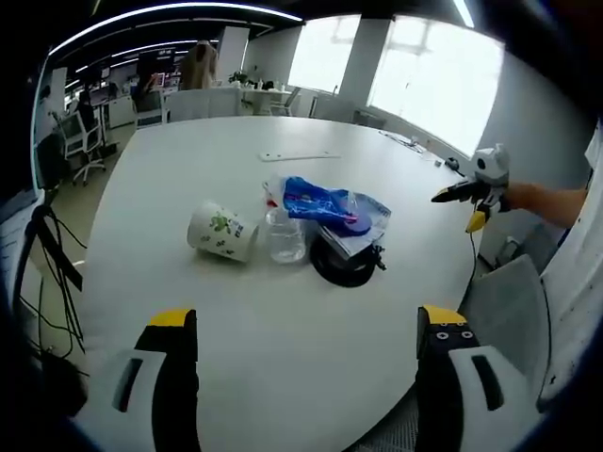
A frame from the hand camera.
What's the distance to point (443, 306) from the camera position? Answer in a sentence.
In this image, the depth of point (443, 306) is roughly 269 mm.
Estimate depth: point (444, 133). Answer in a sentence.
The camera sees point (444, 133) at a depth of 1833 mm.
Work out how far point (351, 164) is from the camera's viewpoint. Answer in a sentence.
The range from the camera to point (351, 164) is 658 mm.
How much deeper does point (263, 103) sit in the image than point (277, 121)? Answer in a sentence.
Compared with point (277, 121), point (263, 103) is farther from the lens by 2411 mm.
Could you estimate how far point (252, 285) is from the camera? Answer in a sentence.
Point (252, 285) sits 242 mm from the camera.
